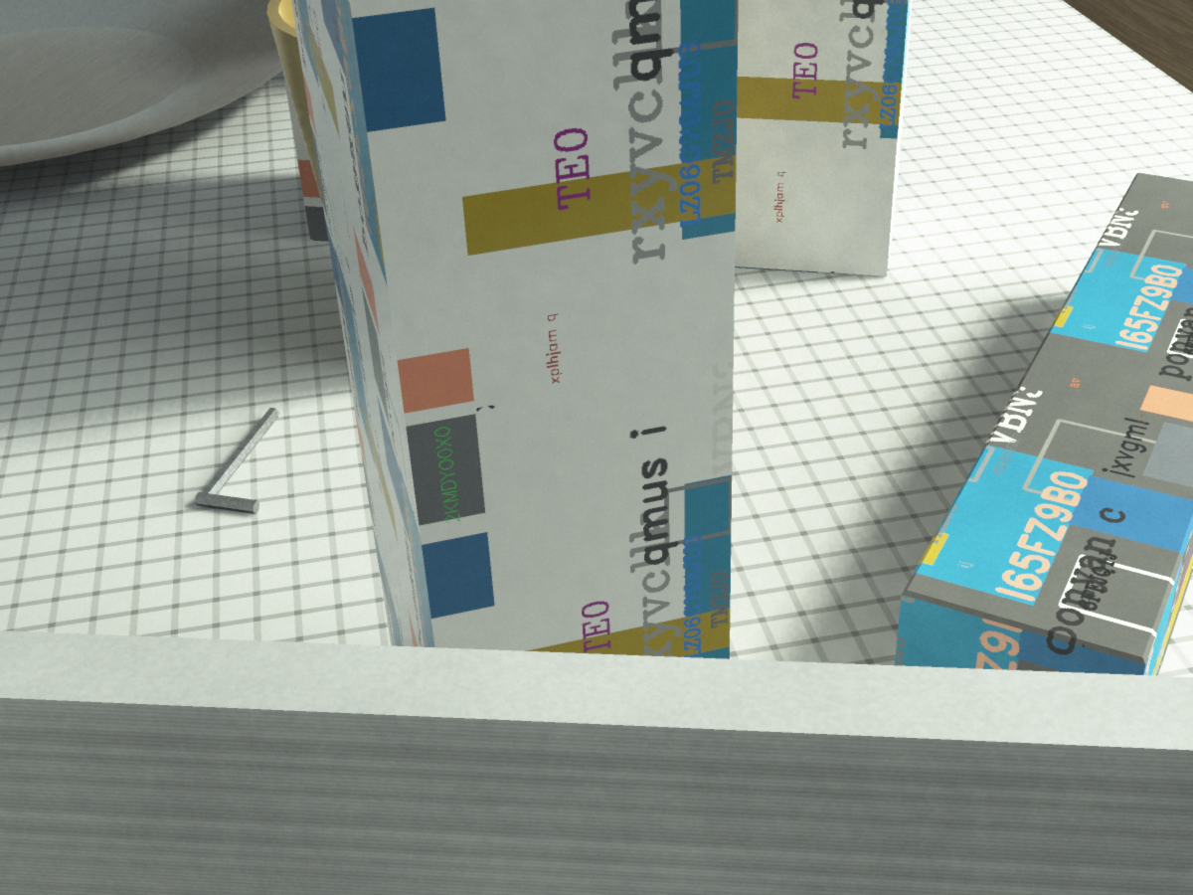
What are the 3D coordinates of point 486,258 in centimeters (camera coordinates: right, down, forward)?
(-1.2, -2.1, 17.0)

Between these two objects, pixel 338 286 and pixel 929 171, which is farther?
pixel 929 171

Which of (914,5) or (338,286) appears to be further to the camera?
(914,5)

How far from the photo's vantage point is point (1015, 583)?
0.288m

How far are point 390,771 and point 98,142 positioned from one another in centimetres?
43.6

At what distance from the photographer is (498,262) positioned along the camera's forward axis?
0.559ft

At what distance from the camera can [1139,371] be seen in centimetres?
34.6

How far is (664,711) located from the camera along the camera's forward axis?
14.9 centimetres

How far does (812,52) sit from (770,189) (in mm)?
44

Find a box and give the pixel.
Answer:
(1080, 476)

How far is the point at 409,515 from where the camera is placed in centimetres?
20.0

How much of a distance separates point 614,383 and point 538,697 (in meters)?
0.046

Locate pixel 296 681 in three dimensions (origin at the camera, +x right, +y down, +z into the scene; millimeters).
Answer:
(-30, 24, 155)

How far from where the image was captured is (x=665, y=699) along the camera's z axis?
15.0 cm

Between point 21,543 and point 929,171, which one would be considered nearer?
point 21,543

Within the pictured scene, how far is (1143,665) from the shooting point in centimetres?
27.0

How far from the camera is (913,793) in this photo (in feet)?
0.489

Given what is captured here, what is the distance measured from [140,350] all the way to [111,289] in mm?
42
